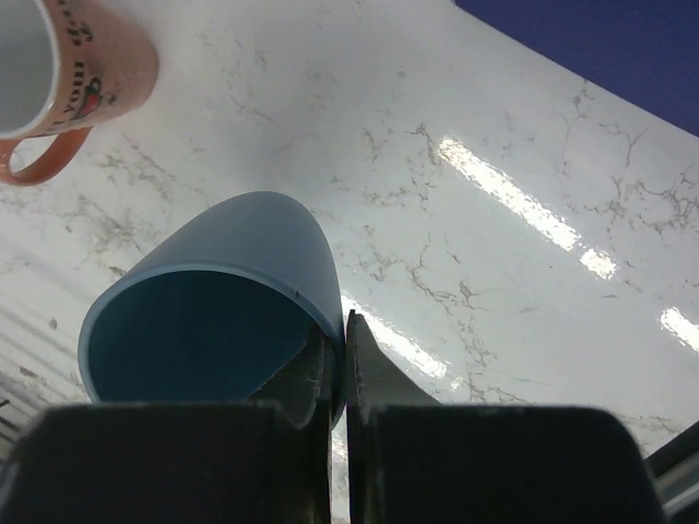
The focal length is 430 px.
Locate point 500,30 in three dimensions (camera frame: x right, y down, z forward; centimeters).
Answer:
(7.6, -11.5, 20.9)

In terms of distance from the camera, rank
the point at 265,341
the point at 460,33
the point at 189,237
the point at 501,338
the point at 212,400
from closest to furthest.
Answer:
the point at 189,237
the point at 212,400
the point at 265,341
the point at 460,33
the point at 501,338

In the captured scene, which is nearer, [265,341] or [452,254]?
[265,341]

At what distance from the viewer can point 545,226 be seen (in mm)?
240

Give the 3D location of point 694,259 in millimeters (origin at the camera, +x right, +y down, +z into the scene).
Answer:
(193, -2, 236)

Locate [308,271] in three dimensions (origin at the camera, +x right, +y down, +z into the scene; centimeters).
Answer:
(-1.2, 0.3, 13.0)

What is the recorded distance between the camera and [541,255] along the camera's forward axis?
24.6 centimetres

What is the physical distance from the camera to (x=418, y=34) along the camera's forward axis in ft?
0.711

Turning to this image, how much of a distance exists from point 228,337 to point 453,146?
15.3 centimetres

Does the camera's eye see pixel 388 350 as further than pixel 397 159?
Yes

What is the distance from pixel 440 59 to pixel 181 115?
0.485ft

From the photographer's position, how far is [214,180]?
25.6 centimetres

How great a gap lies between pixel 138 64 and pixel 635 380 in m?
0.337

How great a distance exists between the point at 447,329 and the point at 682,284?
134 mm

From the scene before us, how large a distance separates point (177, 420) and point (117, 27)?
0.221m

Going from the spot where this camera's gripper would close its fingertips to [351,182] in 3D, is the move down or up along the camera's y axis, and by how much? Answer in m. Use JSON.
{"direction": "up", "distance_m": 0.067}

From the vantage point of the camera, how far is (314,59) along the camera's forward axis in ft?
0.745

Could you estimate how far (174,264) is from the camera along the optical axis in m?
0.107

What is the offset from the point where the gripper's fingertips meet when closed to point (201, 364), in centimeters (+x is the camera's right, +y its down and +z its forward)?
(-5.4, 1.8, 1.4)

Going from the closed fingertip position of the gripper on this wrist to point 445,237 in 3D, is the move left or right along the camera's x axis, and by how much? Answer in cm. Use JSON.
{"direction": "right", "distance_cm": 5.9}

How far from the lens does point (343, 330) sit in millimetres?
125

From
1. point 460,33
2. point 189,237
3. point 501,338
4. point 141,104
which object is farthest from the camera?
point 501,338

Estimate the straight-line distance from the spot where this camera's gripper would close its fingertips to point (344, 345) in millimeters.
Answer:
35

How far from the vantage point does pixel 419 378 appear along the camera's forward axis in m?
0.284

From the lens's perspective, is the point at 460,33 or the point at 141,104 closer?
the point at 460,33

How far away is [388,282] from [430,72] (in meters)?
0.120

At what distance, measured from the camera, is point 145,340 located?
146 mm
